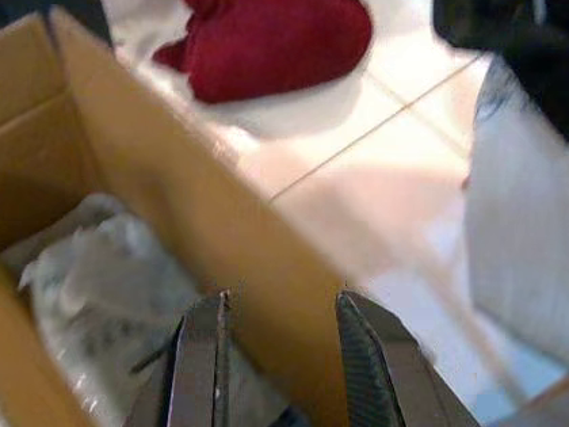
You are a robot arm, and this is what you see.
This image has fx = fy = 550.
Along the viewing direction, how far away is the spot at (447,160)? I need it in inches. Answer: Estimated at 35.6 inches.
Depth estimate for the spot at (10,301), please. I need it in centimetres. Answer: Roughly 51.3 centimetres.
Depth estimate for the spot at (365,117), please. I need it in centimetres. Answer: Estimated at 94.4 centimetres.
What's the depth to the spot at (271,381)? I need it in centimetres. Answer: Roughly 60.1 centimetres.
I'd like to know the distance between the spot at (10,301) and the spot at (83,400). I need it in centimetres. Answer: Around 12.2 centimetres, point to point.
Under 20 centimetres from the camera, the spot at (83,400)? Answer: No
